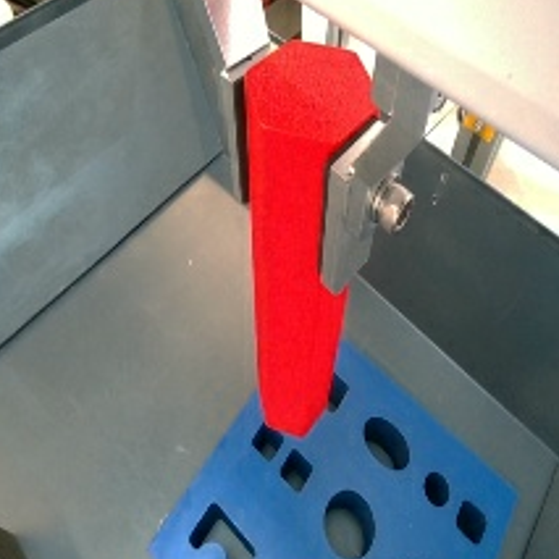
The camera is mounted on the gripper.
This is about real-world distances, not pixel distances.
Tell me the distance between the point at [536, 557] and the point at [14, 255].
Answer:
Estimated: 58.9 cm.
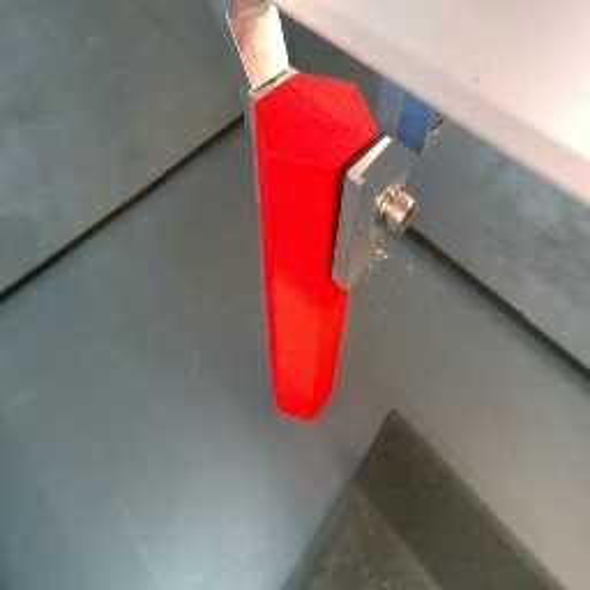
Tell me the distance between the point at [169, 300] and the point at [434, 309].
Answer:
Estimated: 19.6 cm.
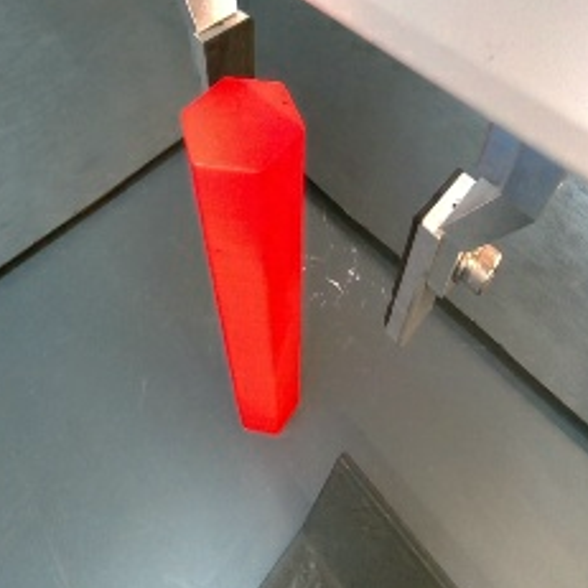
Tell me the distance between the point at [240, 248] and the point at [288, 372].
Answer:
Estimated: 8.3 cm.
